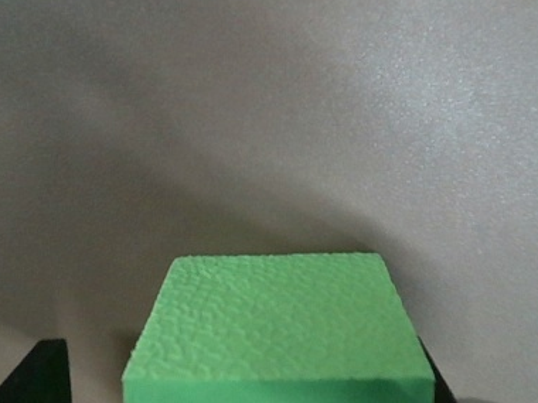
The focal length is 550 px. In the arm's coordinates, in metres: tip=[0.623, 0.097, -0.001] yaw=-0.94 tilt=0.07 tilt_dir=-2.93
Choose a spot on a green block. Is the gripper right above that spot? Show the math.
Green block: pixel (279, 361)
Spot straight below the gripper: (232, 338)
Error right in the picture ~ 0.015 m
Error up in the picture ~ 0.025 m, after correcting for the viewing angle (in raw pixels, the point is below the landing spot)
Picture right, in the arm's axes = (cos(yaw), sin(yaw)) = (cos(-0.94), sin(-0.94)) = (0.590, -0.808)
Picture up, in the arm's axes = (-sin(yaw), cos(yaw)) = (0.808, 0.590)
Move = error right * picture right + error up * picture up = 0.015 * (0.590, -0.808) + 0.025 * (0.808, 0.590) = (0.029, 0.003) m
Goal = tip + move = (0.623, 0.097) + (0.029, 0.003) = (0.652, 0.100) m
Length of the move = sqrt(0.029**2 + 0.003**2) = 0.029 m
Lined up (within 0.02 m)? 0.029 >= 0.02, so no
